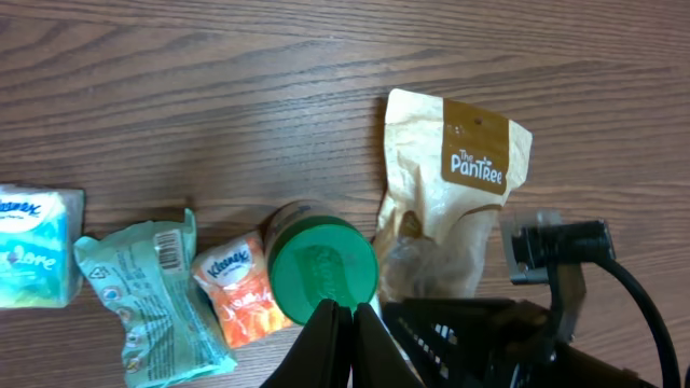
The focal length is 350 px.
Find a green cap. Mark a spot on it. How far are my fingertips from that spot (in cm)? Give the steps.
Where the fingertips would meet: at (342, 318), depth ≈ 9.5 cm
Green cap: at (321, 260), depth ≈ 20.3 cm
Forward = object depth - fingertip depth = 20.3 - 9.5 = 10.8 cm
Right of the fingertips ≈ -1.3 cm
Down from the fingertips ≈ 0.4 cm
Distance = √(forward² + right² + down²) = √(10.8² + (-1.3)² + 0.4²) = 10.9 cm
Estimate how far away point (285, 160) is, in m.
0.273
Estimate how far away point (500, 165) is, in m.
0.277
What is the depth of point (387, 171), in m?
0.279
